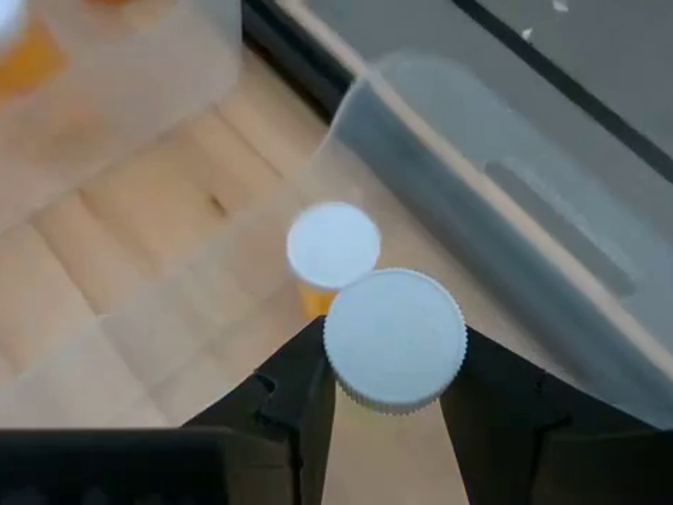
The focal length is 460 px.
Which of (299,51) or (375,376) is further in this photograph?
(299,51)

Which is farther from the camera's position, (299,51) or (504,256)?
(299,51)

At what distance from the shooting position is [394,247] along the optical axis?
0.196 meters

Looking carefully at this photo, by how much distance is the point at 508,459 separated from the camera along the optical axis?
0.068 metres

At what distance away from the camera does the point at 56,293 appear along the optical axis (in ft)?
0.609

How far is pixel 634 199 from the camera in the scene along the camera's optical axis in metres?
1.152

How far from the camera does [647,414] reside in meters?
0.160

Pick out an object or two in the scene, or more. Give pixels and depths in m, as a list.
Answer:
- white-capped bottle (393, 337): 0.084 m

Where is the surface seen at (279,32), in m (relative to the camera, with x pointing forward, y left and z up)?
(0.213, 0.026, 0.103)

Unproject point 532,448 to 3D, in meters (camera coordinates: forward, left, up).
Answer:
(0.061, -0.027, -0.027)

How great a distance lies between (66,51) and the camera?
9.04 inches

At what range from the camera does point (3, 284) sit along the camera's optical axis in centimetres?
18.6

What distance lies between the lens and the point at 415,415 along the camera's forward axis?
0.175 metres

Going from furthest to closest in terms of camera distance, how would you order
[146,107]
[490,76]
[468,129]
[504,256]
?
[490,76]
[146,107]
[504,256]
[468,129]

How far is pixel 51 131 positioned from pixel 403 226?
5.57 inches

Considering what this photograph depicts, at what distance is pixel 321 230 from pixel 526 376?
0.069 meters

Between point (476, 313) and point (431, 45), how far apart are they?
4.322ft

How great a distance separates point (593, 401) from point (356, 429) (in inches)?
4.78
